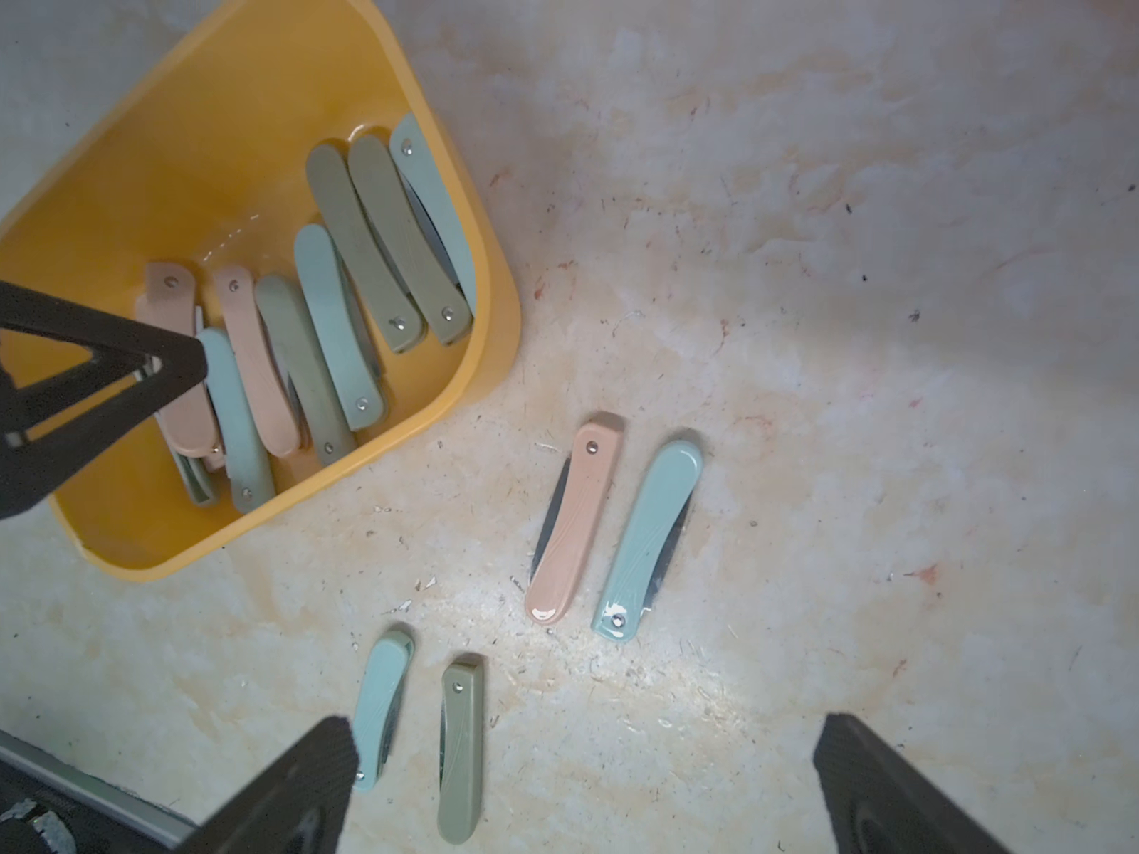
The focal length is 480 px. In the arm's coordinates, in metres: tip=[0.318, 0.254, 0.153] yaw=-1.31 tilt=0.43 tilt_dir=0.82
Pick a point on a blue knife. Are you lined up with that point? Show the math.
Blue knife: pixel (646, 540)
Spot straight below the gripper: (660, 538)
Error right in the picture ~ -0.007 m
Error up in the picture ~ -0.001 m
Picture right, in the arm's axes = (cos(yaw), sin(yaw)) = (cos(-1.31), sin(-1.31)) = (0.258, -0.966)
Picture up, in the arm's axes = (-sin(yaw), cos(yaw)) = (0.966, 0.258)
Move = error right * picture right + error up * picture up = -0.007 * (0.258, -0.966) + (-0.001) * (0.966, 0.258) = (-0.003, 0.007) m
Target = tip + move = (0.318, 0.254) + (-0.003, 0.007) = (0.315, 0.261) m
Length of the move = sqrt((-0.003)**2 + 0.007**2) = 0.008 m
Lined up (within 0.02 m)? 0.008 < 0.02, so yes
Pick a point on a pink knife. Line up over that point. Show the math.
Pink knife: pixel (570, 518)
Spot straight below the gripper: (660, 538)
Error right in the picture ~ -0.043 m
Error up in the picture ~ 0.006 m
Picture right, in the arm's axes = (cos(yaw), sin(yaw)) = (cos(-1.31), sin(-1.31)) = (0.258, -0.966)
Picture up, in the arm's axes = (-sin(yaw), cos(yaw)) = (0.966, 0.258)
Move = error right * picture right + error up * picture up = -0.043 * (0.258, -0.966) + 0.006 * (0.966, 0.258) = (-0.005, 0.043) m
Target = tip + move = (0.318, 0.254) + (-0.005, 0.043) = (0.313, 0.297) m
Length of the move = sqrt((-0.005)**2 + 0.043**2) = 0.043 m
Lined up before moving (within 0.02 m)? 0.043 >= 0.02, so no
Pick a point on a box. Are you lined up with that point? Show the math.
Box: pixel (159, 147)
Spot straight below the gripper: (660, 538)
Error right in the picture ~ -0.213 m
Error up in the picture ~ 0.159 m
Picture right, in the arm's axes = (cos(yaw), sin(yaw)) = (cos(-1.31), sin(-1.31)) = (0.258, -0.966)
Picture up, in the arm's axes = (-sin(yaw), cos(yaw)) = (0.966, 0.258)
Move = error right * picture right + error up * picture up = -0.213 * (0.258, -0.966) + 0.159 * (0.966, 0.258) = (0.099, 0.247) m
Target = tip + move = (0.318, 0.254) + (0.099, 0.247) = (0.417, 0.501) m
Length of the move = sqrt(0.099**2 + 0.247**2) = 0.266 m
Lined up (within 0.02 m)? 0.266 >= 0.02, so no
